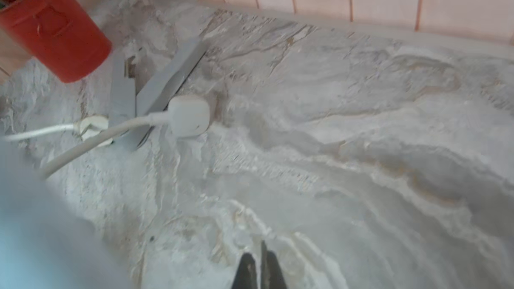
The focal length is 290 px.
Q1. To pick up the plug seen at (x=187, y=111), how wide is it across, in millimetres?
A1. Roughly 38 millimetres.

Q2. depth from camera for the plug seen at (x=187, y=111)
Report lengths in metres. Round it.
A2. Roughly 0.26 metres.

